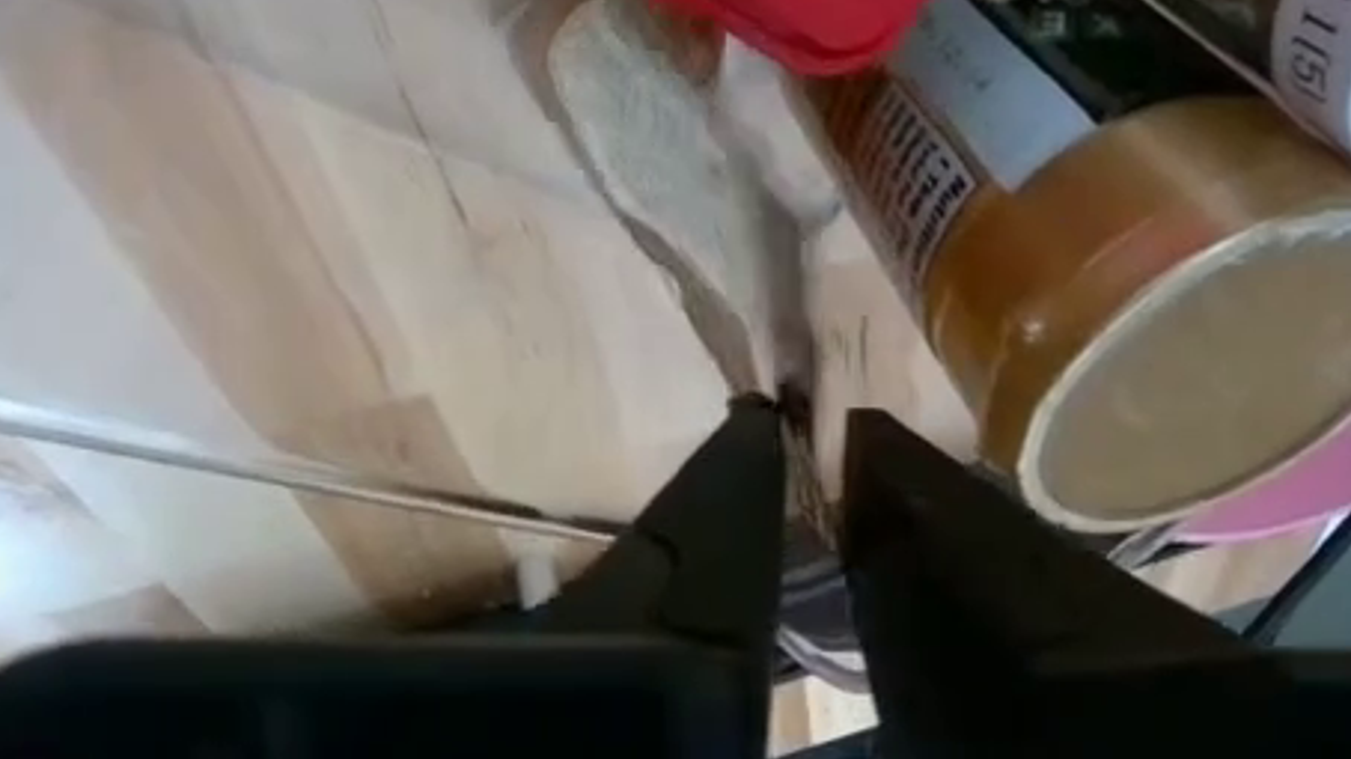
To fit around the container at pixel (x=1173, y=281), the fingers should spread 0.05 meters.
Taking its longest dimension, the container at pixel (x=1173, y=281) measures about 0.08 meters.
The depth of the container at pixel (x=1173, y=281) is 0.11 meters.
